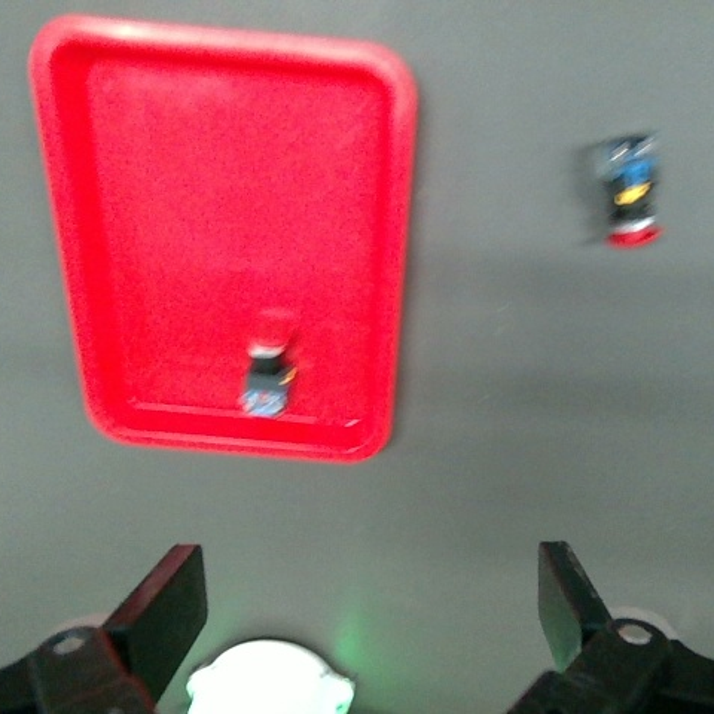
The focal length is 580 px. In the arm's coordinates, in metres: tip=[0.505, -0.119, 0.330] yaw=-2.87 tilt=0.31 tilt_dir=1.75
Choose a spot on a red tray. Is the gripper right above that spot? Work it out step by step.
Red tray: at (229, 167)
Where the gripper would land: (409, 282)
Error right in the picture: about -0.136 m
Error up in the picture: about 0.093 m
Picture right, in the arm's axes = (cos(yaw), sin(yaw)) = (cos(-2.87), sin(-2.87)) = (-0.963, -0.268)
Picture up, in the arm's axes = (-sin(yaw), cos(yaw)) = (0.268, -0.963)
Move = error right * picture right + error up * picture up = -0.136 * (-0.963, -0.268) + 0.093 * (0.268, -0.963) = (0.156, -0.053) m
New position = tip + move = (0.505, -0.119) + (0.156, -0.053) = (0.661, -0.172) m
Distance to move = sqrt(0.156^2 + (-0.053)^2) = 0.165 m
Lined up (within 0.02 m)? 0.165 >= 0.02, so no
